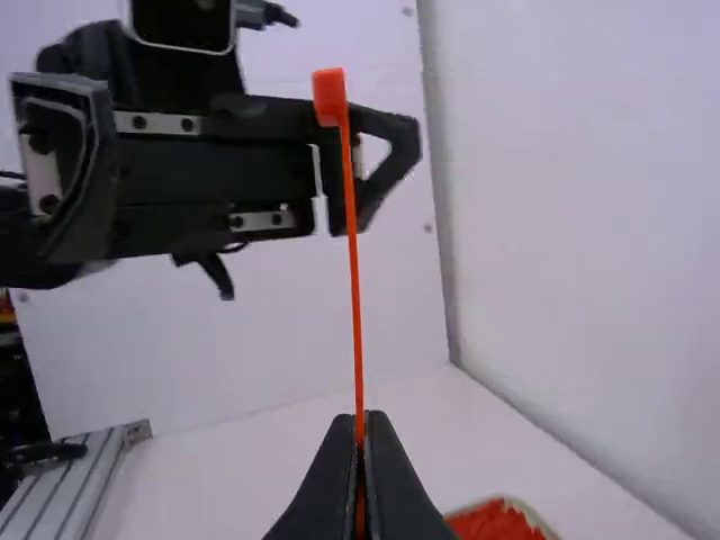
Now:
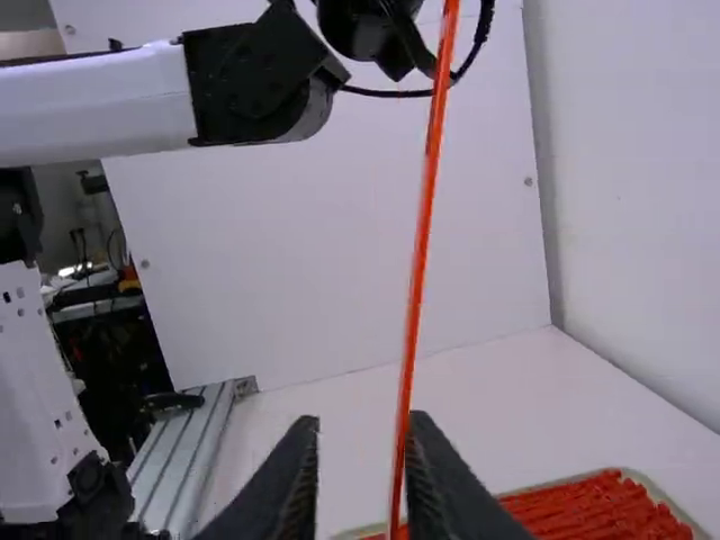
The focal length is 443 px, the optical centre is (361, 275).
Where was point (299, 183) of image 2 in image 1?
hidden
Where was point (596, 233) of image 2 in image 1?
[487, 278]
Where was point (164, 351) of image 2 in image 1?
[42, 395]
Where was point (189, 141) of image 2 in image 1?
moved
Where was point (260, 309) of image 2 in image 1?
[158, 348]
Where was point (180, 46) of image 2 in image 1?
moved
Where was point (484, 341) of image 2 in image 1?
[387, 379]
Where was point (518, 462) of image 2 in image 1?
hidden
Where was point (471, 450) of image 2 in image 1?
hidden
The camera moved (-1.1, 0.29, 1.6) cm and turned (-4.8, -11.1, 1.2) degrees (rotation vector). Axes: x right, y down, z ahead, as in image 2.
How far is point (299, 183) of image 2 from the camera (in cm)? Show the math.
In image 1: hidden, so can't triangulate
Estimated depth ≈ 79.5 cm
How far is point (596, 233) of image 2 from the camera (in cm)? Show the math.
In image 1: (487, 278)
Lens distortion: small
Without the rotation = (487, 278) rotated by (4.8, 11.1, -1.2) degrees = (587, 236)
Disparity in x = 587 - 596 = -9 px, too small to triangulate
Estimated depth ≈ 74.3 cm
